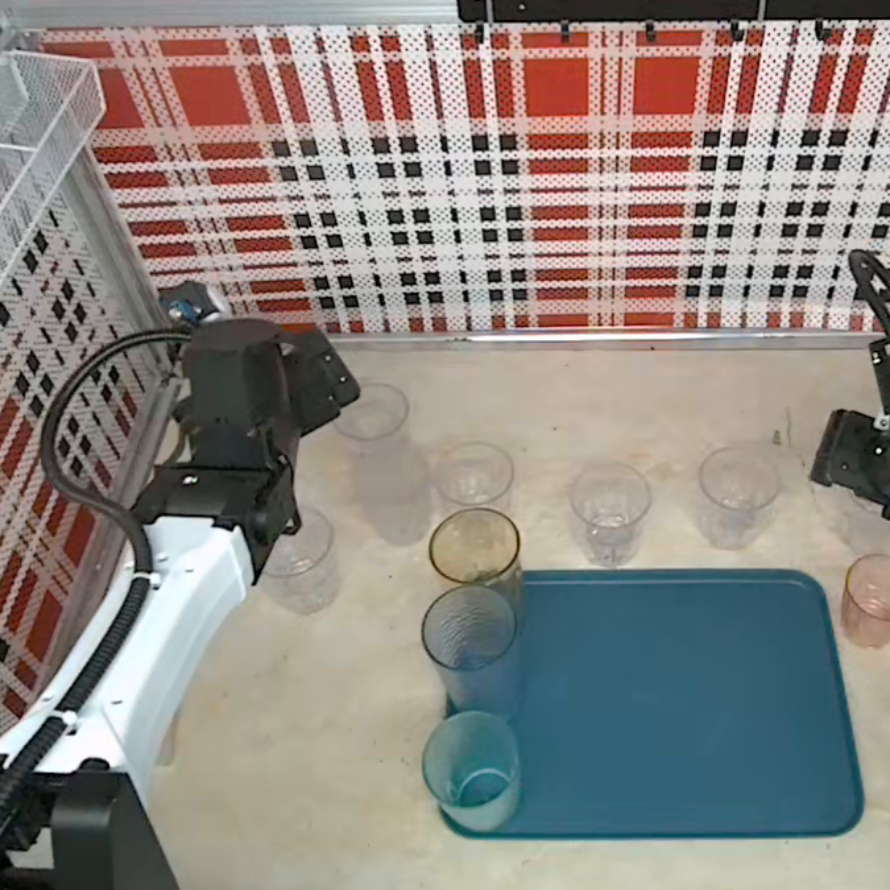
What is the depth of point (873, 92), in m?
1.019
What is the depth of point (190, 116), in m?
1.026
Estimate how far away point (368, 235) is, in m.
1.168
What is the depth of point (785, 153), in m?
1.081
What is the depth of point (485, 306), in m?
1.268
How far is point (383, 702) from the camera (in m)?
0.931
